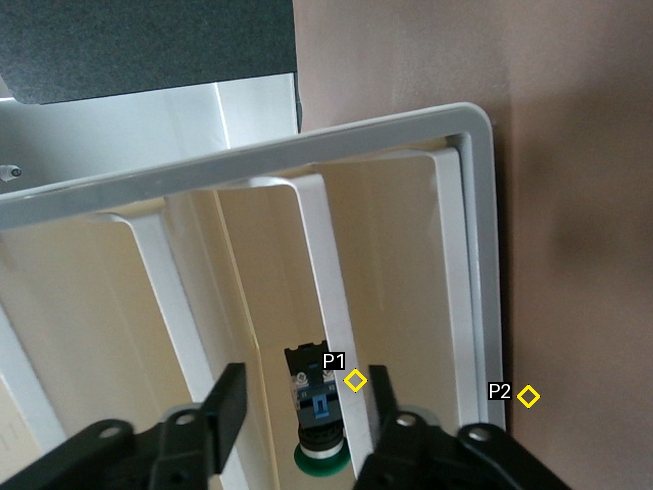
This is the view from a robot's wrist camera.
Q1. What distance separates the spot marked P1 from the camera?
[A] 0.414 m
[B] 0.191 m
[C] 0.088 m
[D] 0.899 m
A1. [B]

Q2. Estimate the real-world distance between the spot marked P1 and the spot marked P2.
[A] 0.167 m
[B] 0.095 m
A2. [B]

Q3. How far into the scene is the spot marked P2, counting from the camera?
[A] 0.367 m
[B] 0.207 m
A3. [B]

